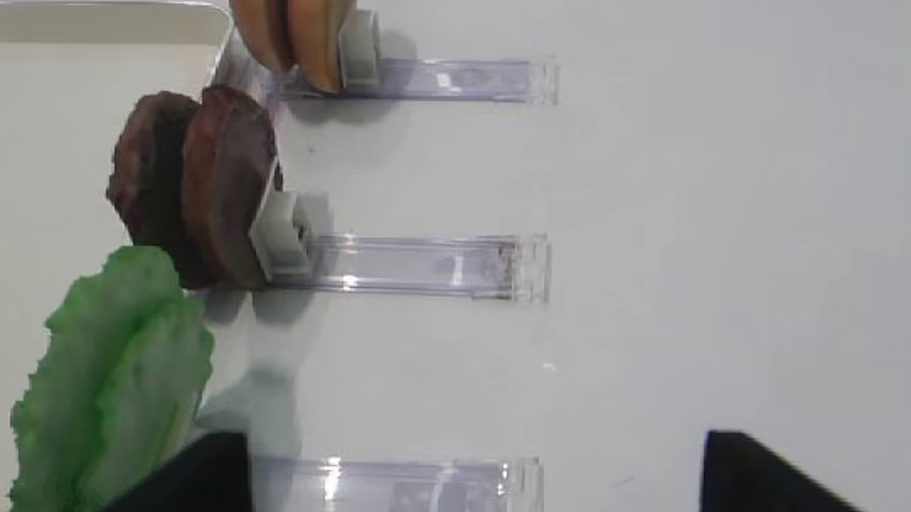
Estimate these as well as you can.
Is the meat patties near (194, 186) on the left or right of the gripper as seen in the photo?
left
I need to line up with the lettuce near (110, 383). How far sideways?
left 8.6cm
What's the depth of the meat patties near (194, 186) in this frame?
approx. 25.4cm
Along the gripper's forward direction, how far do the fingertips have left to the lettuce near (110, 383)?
approx. 7.3cm
